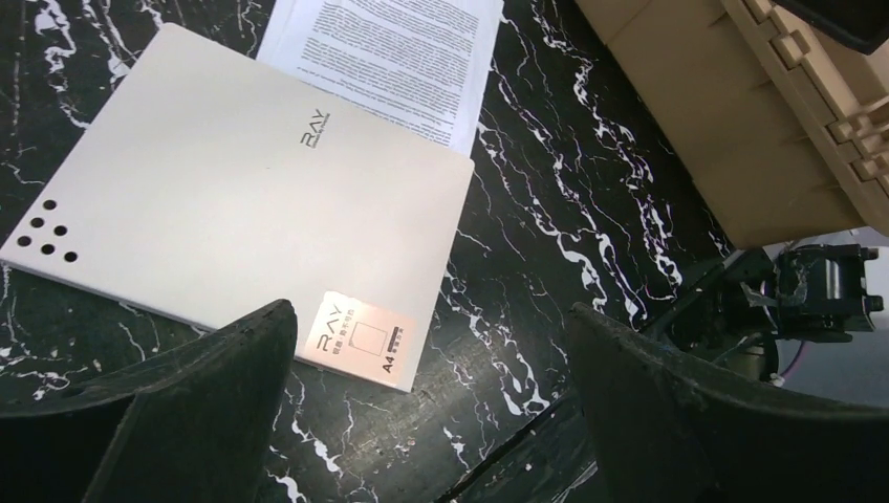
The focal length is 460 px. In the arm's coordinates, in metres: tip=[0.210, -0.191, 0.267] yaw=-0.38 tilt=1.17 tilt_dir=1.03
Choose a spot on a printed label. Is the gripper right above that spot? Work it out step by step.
Printed label: pixel (360, 335)
Spot straight below the gripper: (332, 350)
Error right in the picture ≈ 0.023 m
Error up in the picture ≈ 0.012 m
Picture right, in the arm's axes = (cos(yaw), sin(yaw)) = (cos(-0.38), sin(-0.38)) = (0.929, -0.371)
Picture up, in the arm's axes = (-sin(yaw), cos(yaw)) = (0.371, 0.929)
Move = error right × picture right + error up × picture up = 0.023 × (0.929, -0.371) + 0.012 × (0.371, 0.929) = (0.026, 0.003) m
Goal = tip + move = (0.210, -0.191) + (0.026, 0.003) = (0.236, -0.188) m
Distance to move = √(0.026² + 0.003²) = 0.026 m
Lined up (within 0.02 m)? 0.026 ≥ 0.02, so no
